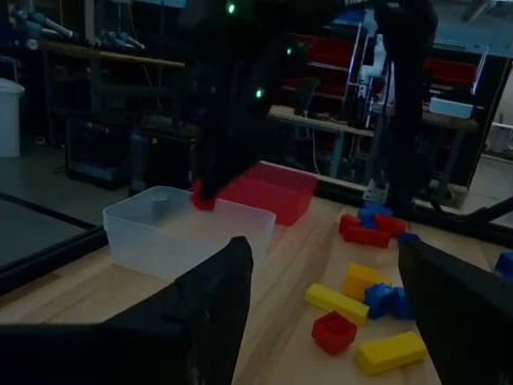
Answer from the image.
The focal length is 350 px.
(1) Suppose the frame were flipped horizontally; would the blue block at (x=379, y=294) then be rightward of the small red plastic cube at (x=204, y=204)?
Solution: No.
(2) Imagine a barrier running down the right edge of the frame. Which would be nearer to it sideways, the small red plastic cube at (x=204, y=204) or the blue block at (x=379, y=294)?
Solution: The blue block.
